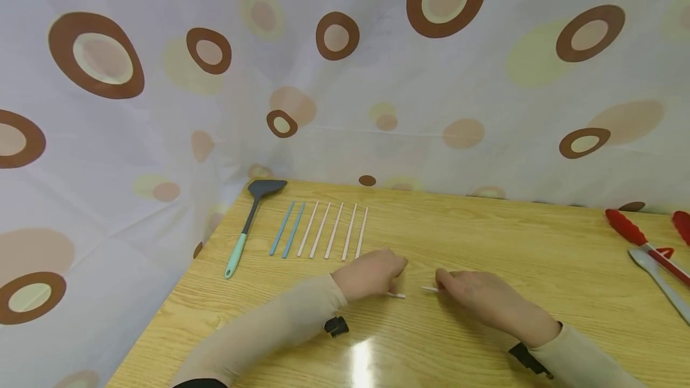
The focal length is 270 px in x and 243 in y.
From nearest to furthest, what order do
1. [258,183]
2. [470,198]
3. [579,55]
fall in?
[579,55] → [470,198] → [258,183]

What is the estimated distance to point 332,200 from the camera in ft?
2.173

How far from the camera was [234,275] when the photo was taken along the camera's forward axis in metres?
0.535

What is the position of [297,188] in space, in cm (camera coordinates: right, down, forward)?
(-10.9, -2.1, 70.4)

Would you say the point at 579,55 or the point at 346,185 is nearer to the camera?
the point at 579,55

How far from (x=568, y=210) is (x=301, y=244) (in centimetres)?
59.9

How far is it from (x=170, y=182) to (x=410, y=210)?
49.2 cm

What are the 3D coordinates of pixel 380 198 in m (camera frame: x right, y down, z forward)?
(0.102, 0.010, 0.658)

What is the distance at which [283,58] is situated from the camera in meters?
0.466

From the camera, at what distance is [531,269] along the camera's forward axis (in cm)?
49.6

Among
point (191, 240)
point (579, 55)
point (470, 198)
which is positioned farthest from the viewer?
point (470, 198)

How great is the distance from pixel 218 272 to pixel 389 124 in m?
0.480

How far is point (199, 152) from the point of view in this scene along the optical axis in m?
0.543

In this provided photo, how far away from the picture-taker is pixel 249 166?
70.3 cm

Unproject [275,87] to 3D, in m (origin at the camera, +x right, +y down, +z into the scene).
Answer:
(-0.122, -0.231, 0.515)

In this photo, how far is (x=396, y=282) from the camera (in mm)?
487

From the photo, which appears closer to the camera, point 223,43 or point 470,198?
point 223,43

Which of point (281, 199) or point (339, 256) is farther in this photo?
point (281, 199)

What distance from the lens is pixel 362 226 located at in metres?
0.600

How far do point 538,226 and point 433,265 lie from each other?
254 mm

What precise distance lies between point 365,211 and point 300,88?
1.060 ft

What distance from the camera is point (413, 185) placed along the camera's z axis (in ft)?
2.169

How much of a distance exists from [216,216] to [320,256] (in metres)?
0.288
